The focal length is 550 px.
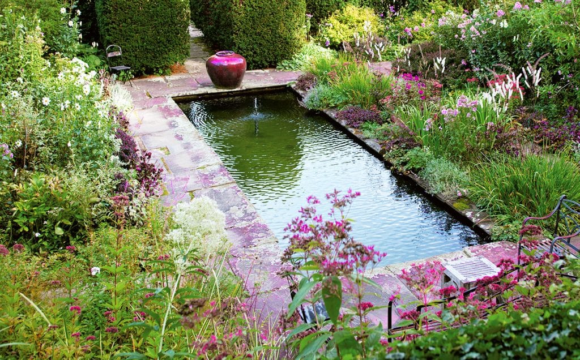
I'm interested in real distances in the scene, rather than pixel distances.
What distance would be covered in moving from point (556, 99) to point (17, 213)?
5.67 metres

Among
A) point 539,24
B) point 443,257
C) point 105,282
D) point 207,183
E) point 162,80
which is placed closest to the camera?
point 105,282

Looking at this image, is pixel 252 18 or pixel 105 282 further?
pixel 252 18

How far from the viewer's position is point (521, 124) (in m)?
5.83

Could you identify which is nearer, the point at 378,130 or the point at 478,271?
the point at 478,271

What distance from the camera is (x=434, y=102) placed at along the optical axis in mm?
6574

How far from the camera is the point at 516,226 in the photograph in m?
4.27

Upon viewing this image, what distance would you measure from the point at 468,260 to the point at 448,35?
5.97 metres

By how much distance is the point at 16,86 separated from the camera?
5.25 meters

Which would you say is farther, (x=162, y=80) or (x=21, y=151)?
(x=162, y=80)

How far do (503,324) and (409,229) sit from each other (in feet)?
10.4

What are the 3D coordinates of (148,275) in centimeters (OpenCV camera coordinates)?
(-70, 47, 271)

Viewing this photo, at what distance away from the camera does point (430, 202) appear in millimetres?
5086

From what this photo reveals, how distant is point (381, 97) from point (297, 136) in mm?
1297

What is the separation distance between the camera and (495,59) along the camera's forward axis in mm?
7344

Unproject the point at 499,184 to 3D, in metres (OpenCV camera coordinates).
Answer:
(1.76, 0.04, 4.62)

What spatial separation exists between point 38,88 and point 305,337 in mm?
4313

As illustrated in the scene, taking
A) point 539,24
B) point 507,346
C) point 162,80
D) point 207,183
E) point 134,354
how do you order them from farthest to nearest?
point 162,80 → point 539,24 → point 207,183 → point 134,354 → point 507,346

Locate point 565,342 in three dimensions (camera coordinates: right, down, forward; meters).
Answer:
(0.70, 0.42, 1.40)

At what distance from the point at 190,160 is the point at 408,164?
2289 mm

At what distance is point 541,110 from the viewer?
6297 mm

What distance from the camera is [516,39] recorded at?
6.91 meters

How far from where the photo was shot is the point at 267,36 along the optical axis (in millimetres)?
9633
